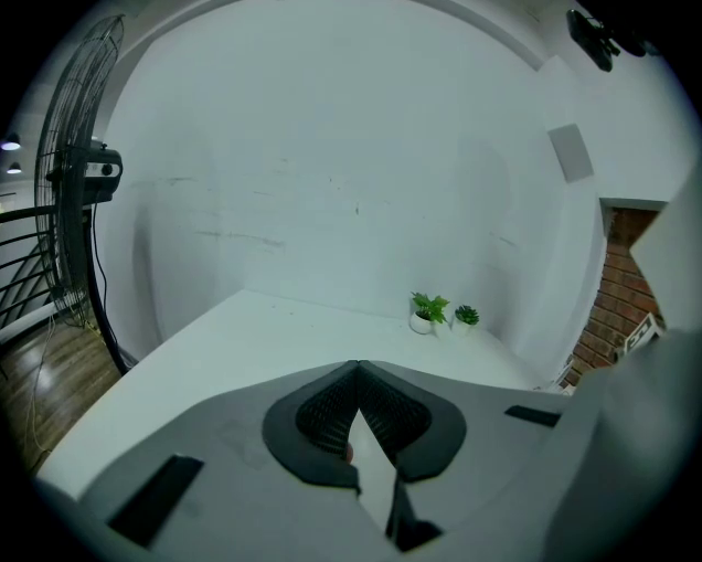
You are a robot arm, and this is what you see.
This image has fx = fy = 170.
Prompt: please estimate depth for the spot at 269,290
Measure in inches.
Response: 15.8

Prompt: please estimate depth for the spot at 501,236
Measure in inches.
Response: 15.0

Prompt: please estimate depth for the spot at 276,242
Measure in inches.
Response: 14.6

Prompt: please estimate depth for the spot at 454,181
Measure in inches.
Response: 13.5

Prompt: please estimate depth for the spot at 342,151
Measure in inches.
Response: 12.6

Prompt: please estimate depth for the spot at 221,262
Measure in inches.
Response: 14.8

